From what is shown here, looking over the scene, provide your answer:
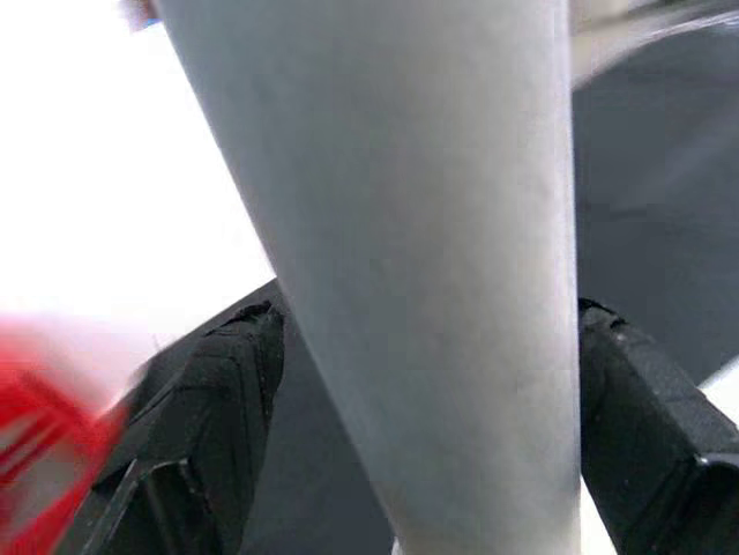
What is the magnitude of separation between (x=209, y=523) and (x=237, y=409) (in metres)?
0.016

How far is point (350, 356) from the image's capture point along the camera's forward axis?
0.063 m

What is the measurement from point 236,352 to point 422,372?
0.033 metres

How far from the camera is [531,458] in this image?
2.62 inches

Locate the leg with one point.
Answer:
[426,230]

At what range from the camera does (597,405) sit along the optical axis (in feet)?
0.248

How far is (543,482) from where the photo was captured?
6.9 cm

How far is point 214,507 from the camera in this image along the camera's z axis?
0.065m

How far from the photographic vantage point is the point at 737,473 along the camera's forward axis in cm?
5.7

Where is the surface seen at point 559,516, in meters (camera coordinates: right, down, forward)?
(0.031, 0.039, 0.074)

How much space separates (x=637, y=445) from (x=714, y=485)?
0.034 feet

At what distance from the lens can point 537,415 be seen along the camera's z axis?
0.208 feet

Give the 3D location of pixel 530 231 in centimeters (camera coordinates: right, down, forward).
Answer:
(1.9, -0.4, 5.4)

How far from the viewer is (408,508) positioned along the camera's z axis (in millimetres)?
76

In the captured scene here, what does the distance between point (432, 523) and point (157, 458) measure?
44 mm

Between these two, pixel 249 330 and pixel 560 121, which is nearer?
pixel 560 121
